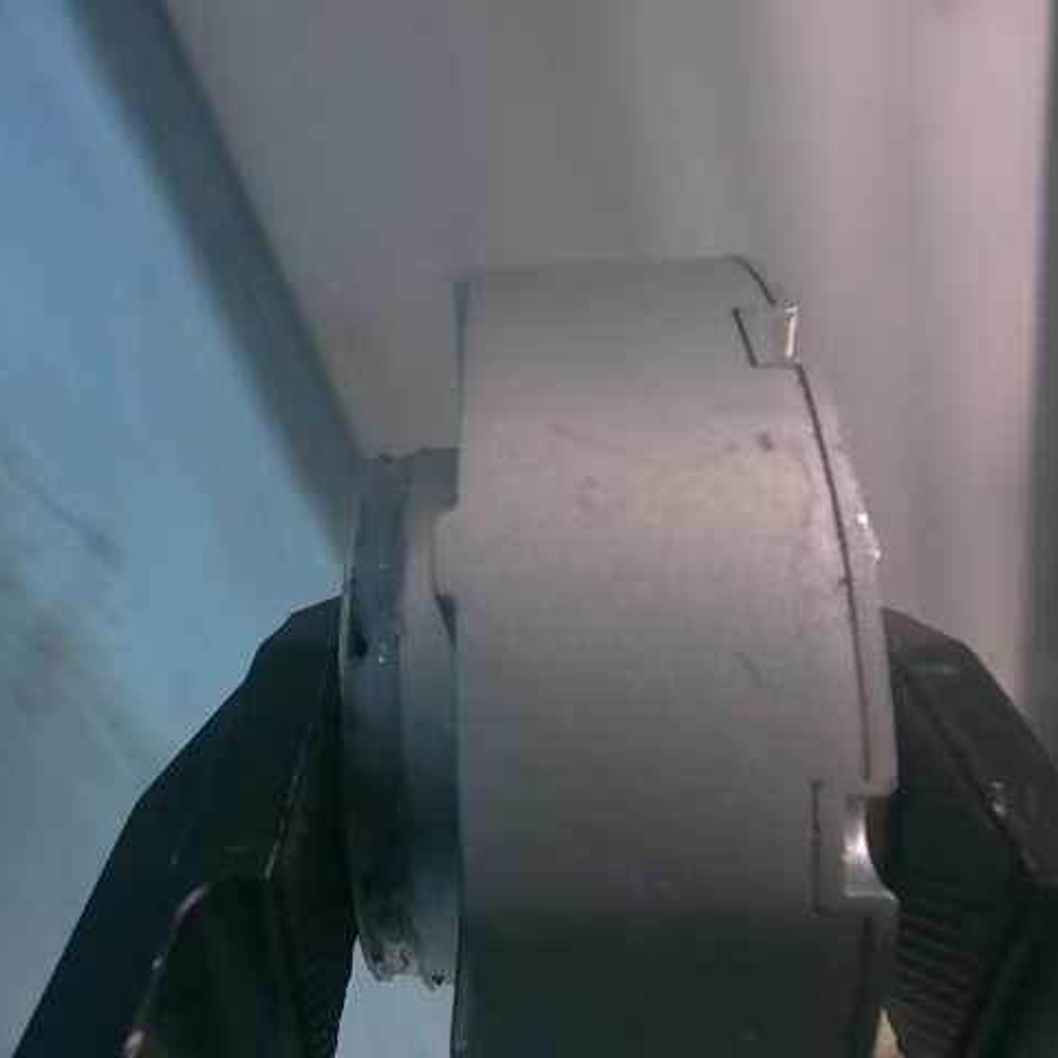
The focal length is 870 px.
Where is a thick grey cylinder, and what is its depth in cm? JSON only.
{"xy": [662, 660], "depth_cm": 6.5}
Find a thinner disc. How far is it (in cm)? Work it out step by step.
Position in the image: (384, 752)
Edge pixels: (398, 455), (401, 973)
Size in pixels = √((401 - 398)² + (973 - 455)²) = 518 px
Actual size ≈ 4.7 cm
Depth = focal length × actual size / size in pixels = 870 × 4.7 / 518 = 7.9 cm
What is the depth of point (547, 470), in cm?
7.2
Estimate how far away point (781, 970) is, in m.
0.063
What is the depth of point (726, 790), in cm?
6.3
